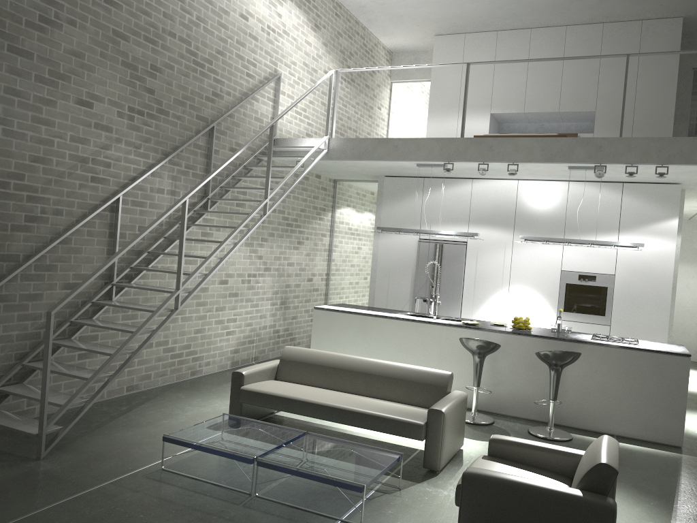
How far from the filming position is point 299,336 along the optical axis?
10037mm

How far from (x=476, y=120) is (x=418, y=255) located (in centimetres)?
337

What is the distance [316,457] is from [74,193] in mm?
3438

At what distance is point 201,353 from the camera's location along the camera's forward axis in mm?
7689

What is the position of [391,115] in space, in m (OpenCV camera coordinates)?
(0.92, -3.11, 12.84)

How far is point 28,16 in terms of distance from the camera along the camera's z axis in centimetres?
516

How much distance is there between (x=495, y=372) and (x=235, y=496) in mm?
3797

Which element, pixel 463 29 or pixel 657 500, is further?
pixel 463 29

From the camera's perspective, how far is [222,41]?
756 cm

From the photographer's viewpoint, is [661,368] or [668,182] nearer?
[661,368]

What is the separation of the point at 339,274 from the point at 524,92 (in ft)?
15.3

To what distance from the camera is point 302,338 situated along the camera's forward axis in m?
10.2

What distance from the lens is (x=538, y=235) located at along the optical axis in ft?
28.5

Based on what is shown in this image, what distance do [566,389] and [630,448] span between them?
0.87 meters

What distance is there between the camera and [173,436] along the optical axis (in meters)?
4.52

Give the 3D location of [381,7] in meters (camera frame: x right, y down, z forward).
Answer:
(0.57, -4.40, 10.46)

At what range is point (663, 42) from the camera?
9.95 metres

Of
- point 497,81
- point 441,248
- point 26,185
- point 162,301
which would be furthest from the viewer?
point 497,81

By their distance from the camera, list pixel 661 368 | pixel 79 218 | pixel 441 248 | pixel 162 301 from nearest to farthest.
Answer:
1. pixel 79 218
2. pixel 661 368
3. pixel 162 301
4. pixel 441 248

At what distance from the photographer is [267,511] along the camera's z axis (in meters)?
3.99

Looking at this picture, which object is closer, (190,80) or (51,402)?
(51,402)

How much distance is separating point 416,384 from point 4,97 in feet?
14.3

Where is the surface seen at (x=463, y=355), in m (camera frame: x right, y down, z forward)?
(1.37, 1.11, 7.19)
